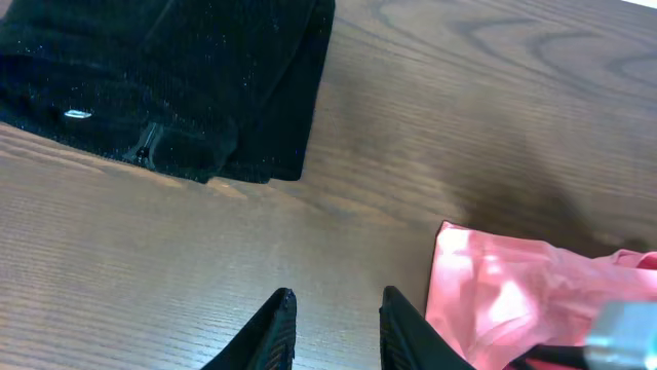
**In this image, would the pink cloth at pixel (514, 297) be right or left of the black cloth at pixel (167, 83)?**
Right.

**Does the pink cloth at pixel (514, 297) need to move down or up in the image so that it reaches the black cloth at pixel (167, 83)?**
Up.

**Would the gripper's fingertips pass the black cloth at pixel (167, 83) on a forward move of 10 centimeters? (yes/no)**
No.

